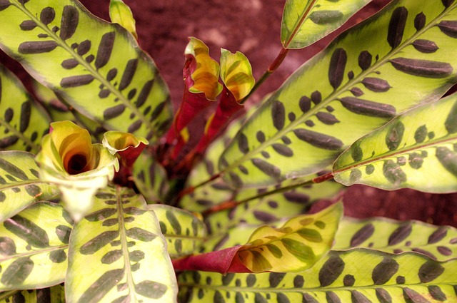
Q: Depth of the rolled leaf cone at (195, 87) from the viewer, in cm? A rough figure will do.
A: 54 cm
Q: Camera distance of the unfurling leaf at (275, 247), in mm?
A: 510 mm
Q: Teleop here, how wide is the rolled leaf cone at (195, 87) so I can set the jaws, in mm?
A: 31 mm
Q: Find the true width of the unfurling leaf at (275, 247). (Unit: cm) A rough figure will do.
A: 4 cm
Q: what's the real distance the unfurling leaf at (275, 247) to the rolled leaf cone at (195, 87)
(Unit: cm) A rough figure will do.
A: 16 cm
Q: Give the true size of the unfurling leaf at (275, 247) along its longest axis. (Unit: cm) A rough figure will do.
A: 13 cm
